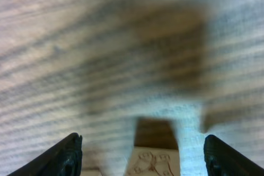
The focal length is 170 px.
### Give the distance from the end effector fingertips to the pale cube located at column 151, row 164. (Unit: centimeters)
approx. 1.5 centimeters

